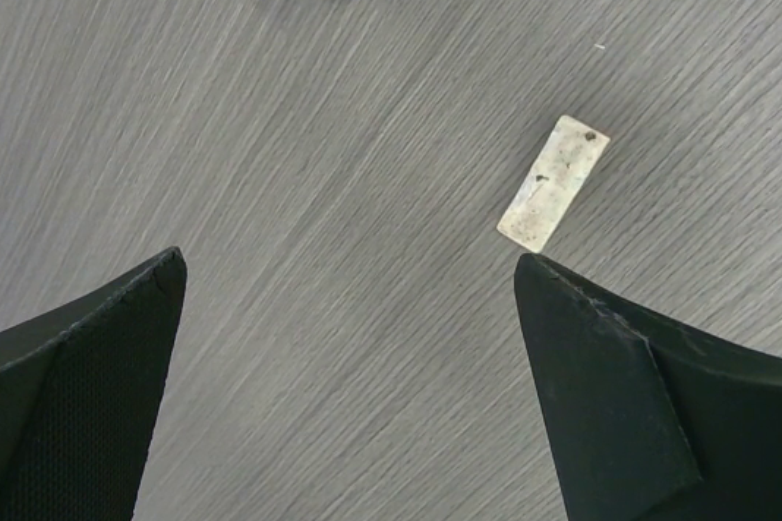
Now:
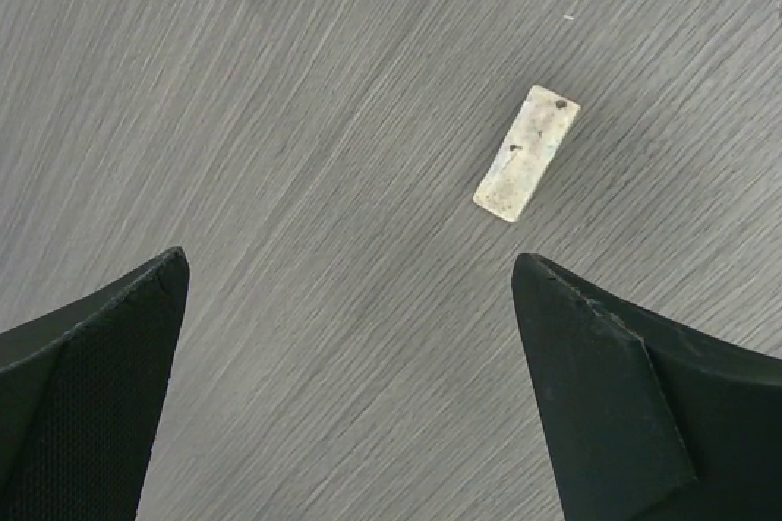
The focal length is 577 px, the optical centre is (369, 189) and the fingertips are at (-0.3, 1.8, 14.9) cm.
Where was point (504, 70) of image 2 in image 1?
[531, 98]
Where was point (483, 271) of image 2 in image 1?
[505, 299]
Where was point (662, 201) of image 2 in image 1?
[691, 237]
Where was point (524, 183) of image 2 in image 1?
[550, 214]
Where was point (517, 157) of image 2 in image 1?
[544, 188]
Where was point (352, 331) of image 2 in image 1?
[370, 351]
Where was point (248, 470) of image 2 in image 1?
[263, 483]
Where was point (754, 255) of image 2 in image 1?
out of view
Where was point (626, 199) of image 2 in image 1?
[653, 233]
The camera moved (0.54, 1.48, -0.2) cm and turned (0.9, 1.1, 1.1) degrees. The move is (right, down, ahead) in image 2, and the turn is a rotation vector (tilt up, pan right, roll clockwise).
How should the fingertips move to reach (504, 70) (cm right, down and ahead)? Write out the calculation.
Match in image 1: (531, 98)
Lens distortion: small
With the camera's turn undone = (531, 98) rotated by (-0.9, -1.1, -1.1) degrees = (517, 105)
Shift in y = 105 − 70 = 35 px
Pixels from centre = 105 − 189 = -84 px
Depth = (focal length × move down − pixels from centre × move ahead) / shift = (577 × 1.48 − (-84) × (-0.2)) / 35 = (853.96 − 16.8) / 35 = 837.16 / 35 = 23.9 cm
Right of the camera = (x − centre x) × depth / focal length = (504 − 369) × 23.9 / 577 = 5.6 cm
Down from the camera = (y − centre y) × depth / focal length = (70 − 189) × 23.9 / 577 = -4.9 cm
From the fingertips = (right, down, depth) − fingertips = (5.6, -4.9, 23.9) − (-0.3, 1.8, 14.9) = (5.9, -6.7, 9.0) cm
Between the fingers? no
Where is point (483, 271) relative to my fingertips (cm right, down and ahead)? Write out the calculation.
Match in image 1: (505, 299)
Lens distortion: small
With the camera's turn undone = (505, 299) rotated by (-0.9, -1.1, -1.1) degrees = (496, 305)
Shift in y = 305 − 271 = 34 px
Pixels from centre = 305 − 189 = 116 px
Depth = (focal length × move down − pixels from centre × move ahead) / shift = (577 × 1.48 − 116 × (-0.2)) / 34 = (853.96 − (-23.2)) / 34 = 877.16 / 34 = 25.8 cm
Right of the camera = (x − centre x) × depth / focal length = (483 − 369) × 25.8 / 577 = 5.1 cm
Down from the camera = (y − centre y) × depth / focal length = (271 − 189) × 25.8 / 577 = 3.7 cm
From the fingertips = (right, down, depth) − fingertips = (5.1, 3.7, 25.8) − (-0.3, 1.8, 14.9) = (5.4, 1.9, 10.9) cm
Between the fingers? no
